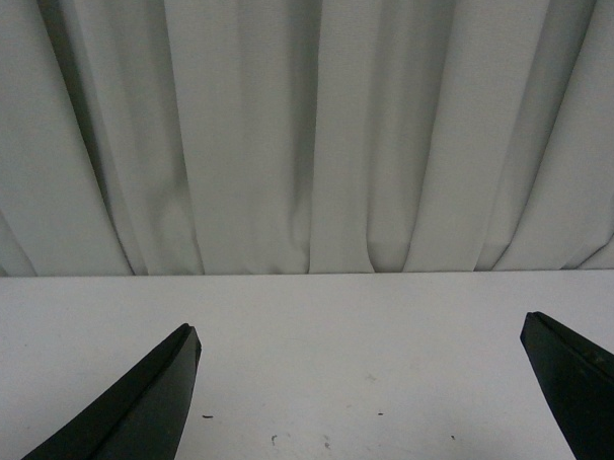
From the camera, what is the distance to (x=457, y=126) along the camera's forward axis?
0.411 meters

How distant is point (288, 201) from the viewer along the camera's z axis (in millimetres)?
475

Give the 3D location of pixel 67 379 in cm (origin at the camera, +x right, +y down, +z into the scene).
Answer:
(-23.9, 14.9, 39.9)

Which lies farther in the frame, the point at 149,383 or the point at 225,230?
the point at 225,230

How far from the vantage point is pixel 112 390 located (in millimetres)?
74

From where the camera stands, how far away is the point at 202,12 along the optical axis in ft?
1.167

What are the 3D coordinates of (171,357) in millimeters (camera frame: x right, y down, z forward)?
(-29, 27, 85)

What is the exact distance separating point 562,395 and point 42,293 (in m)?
0.582

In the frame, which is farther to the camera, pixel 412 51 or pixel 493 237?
pixel 493 237

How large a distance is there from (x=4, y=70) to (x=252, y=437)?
0.415 meters

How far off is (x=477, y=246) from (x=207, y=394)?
362 millimetres

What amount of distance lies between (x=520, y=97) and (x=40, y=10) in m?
0.467

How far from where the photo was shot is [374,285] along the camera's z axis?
519mm

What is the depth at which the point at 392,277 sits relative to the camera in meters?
0.533

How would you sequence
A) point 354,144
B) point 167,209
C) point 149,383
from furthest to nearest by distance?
point 167,209 → point 354,144 → point 149,383

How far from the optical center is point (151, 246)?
0.514 m

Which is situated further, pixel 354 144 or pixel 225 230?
pixel 225 230

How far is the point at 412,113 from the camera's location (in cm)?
42.7

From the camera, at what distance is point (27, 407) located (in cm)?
37.3

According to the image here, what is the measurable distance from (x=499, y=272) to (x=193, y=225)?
40.6cm

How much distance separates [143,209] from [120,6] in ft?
0.696

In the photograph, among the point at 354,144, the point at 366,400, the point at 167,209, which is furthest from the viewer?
the point at 167,209

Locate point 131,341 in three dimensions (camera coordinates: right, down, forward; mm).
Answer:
(-193, 123, 441)
